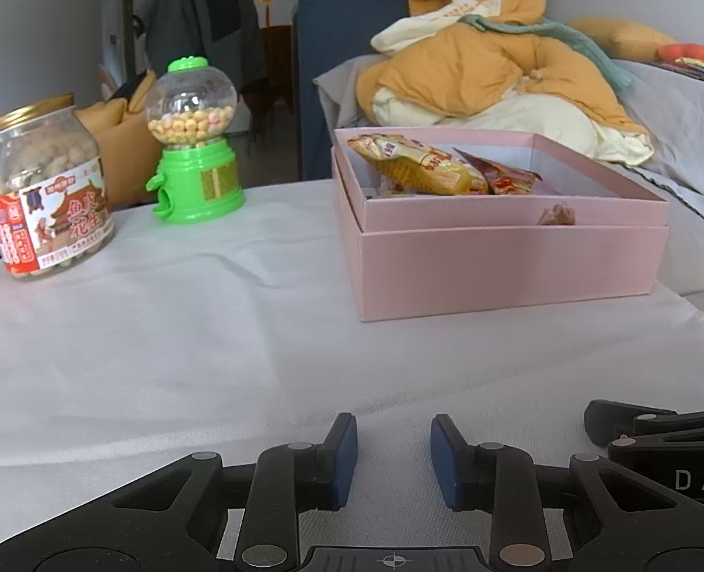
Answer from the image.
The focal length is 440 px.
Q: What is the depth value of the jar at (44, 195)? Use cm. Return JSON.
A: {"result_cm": 28.4}
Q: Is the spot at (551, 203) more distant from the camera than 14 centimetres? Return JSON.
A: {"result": true}
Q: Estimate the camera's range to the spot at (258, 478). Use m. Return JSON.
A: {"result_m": 0.083}
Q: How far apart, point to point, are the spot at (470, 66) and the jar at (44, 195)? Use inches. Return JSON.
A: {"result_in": 35.8}
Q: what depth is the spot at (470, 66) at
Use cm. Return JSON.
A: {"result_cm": 89.9}
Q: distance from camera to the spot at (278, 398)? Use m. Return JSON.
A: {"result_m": 0.187}
